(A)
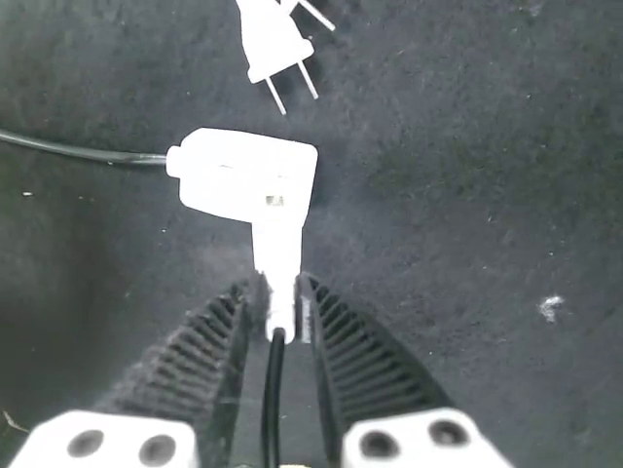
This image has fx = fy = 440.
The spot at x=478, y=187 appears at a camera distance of 17.6 cm.
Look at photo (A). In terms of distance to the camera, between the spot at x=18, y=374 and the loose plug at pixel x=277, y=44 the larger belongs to the spot at x=18, y=374.
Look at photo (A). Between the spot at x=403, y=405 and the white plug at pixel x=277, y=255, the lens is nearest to the spot at x=403, y=405.
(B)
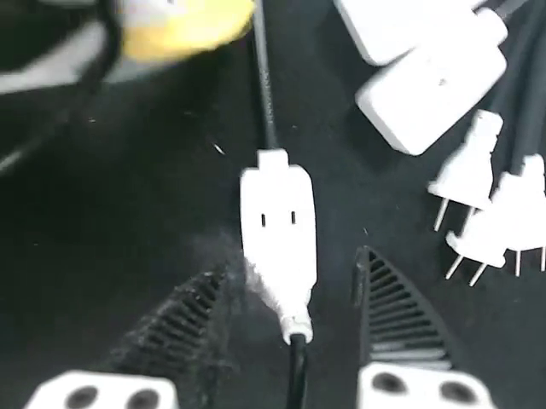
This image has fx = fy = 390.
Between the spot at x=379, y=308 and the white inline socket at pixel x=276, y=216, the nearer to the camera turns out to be the spot at x=379, y=308.
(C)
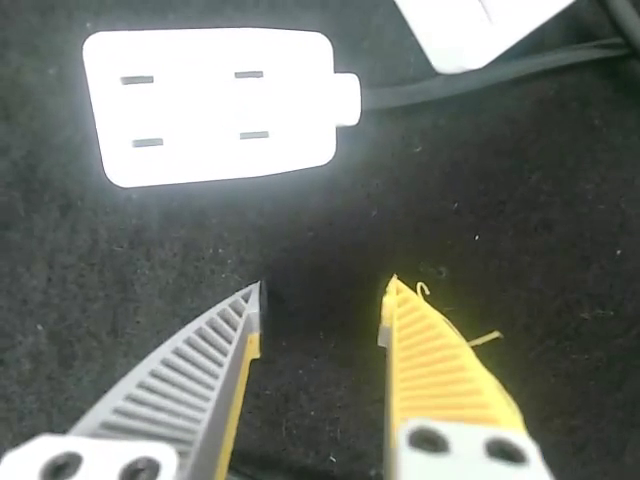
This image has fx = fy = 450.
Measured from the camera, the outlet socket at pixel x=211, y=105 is 9.1 cm away.
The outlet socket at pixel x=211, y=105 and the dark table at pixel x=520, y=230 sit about 8.8 cm from each other.
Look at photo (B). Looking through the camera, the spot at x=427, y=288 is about 18.9 cm away.
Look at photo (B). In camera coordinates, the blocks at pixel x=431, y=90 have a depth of 14.3 cm.
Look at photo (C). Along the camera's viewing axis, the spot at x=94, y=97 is 8.7 cm out.
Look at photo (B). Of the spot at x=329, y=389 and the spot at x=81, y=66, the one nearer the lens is the spot at x=81, y=66.
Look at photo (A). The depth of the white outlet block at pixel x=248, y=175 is 14.8 cm.
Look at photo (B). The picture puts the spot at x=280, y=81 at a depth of 15.5 cm.
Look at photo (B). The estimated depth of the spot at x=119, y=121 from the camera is 15.2 cm.
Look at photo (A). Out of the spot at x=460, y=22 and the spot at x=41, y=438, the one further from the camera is the spot at x=460, y=22.
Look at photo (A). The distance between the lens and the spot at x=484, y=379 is 21.7 cm.
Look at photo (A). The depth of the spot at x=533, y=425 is 22.8 cm.
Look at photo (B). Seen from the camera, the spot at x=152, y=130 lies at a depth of 15.5 cm.
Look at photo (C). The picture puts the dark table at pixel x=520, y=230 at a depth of 12.4 cm.
